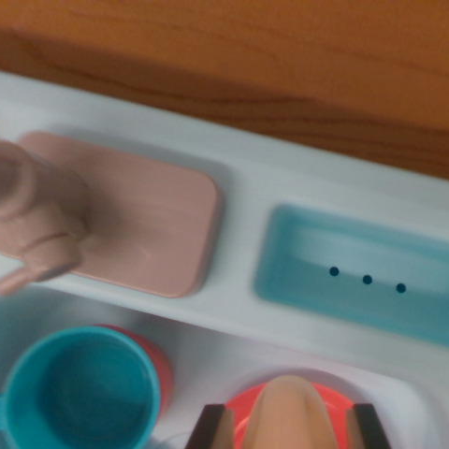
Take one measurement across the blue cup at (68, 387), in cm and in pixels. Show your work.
Actual span ≈ 5.9 cm
Edges: (4, 387), (160, 387)
Span in pixels = 160 - 4 = 156 px
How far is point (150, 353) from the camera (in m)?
0.246
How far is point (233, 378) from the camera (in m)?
0.287
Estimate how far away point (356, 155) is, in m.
0.336
